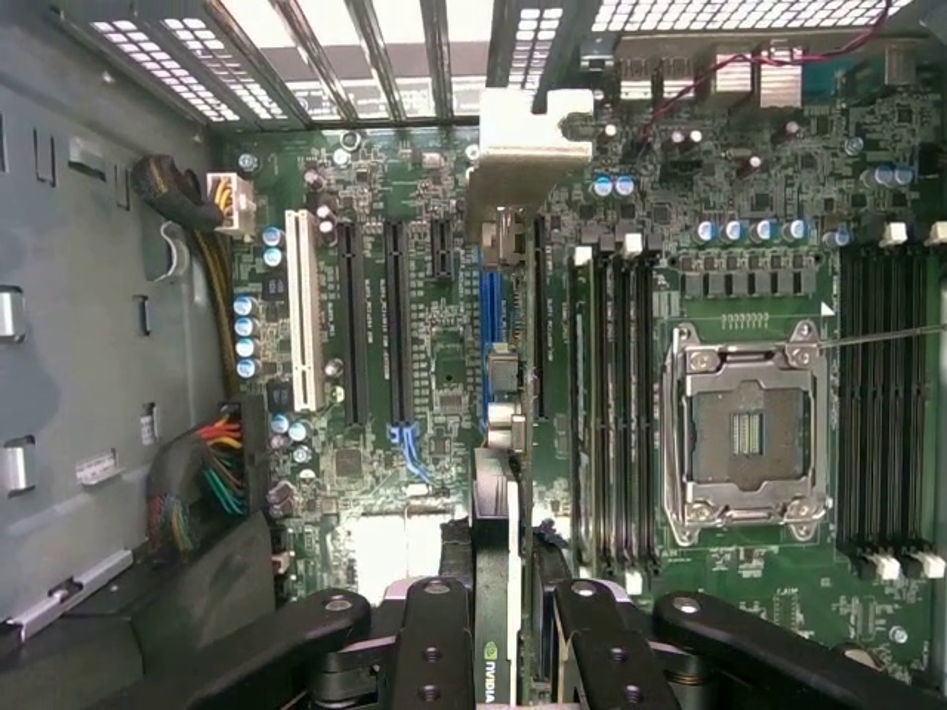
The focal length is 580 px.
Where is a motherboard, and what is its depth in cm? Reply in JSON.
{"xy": [734, 447], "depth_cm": 26.4}
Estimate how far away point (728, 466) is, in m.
0.265
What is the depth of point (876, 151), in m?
0.259
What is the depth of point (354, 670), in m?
0.093
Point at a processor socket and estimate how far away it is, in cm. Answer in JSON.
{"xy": [745, 406], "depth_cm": 26.3}
